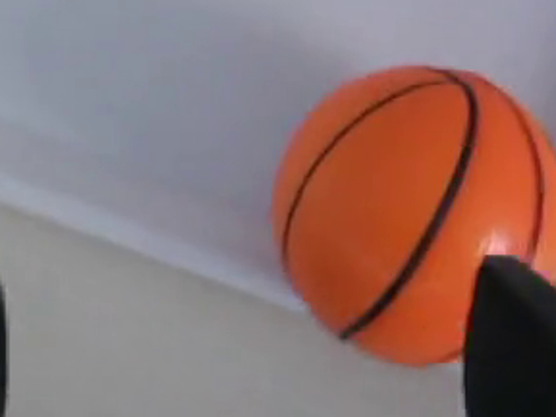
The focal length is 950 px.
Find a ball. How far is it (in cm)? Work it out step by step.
Position in the image: (419, 215)
Opposite edges: (302, 297), (533, 119)
Span in pixels = sqrt((533 - 302)^2 + (297 - 119)^2) = 292 px
True span ≈ 5.3 cm
Distance = focal length * true span / span in pixels = 950 * 5.3 / 292 = 17.2 cm
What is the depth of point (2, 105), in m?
0.255
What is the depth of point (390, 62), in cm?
23.5
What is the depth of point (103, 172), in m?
0.245
